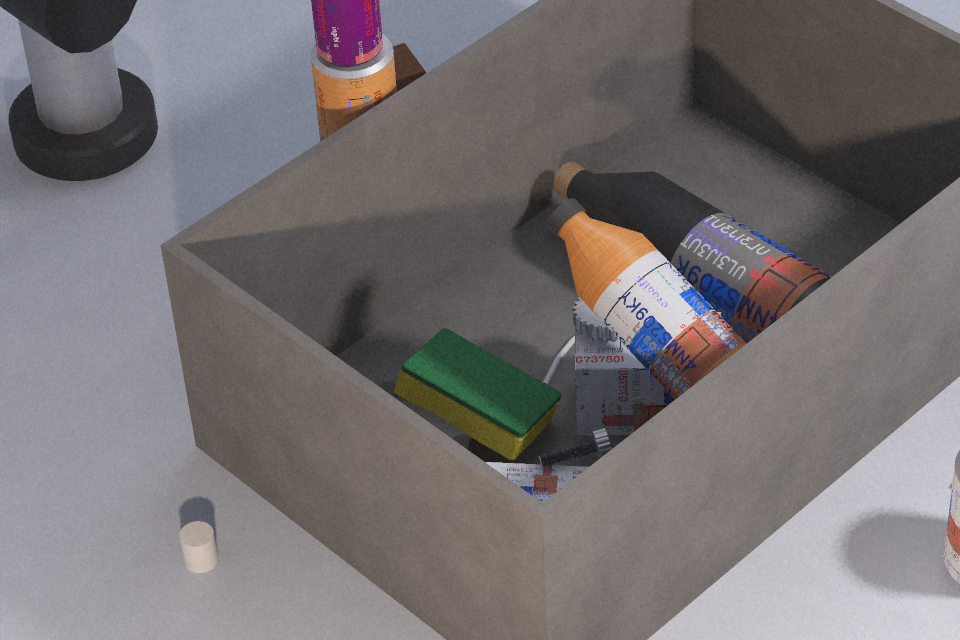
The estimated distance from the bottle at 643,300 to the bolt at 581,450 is 0.4 feet.
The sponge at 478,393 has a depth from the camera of 6.6 feet.
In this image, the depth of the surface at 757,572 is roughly 6.4 feet.
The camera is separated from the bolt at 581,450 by 6.4 feet.
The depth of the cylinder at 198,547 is 6.4 feet.
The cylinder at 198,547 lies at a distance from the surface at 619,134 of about 1.9 feet.
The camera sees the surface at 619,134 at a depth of 7.5 feet.
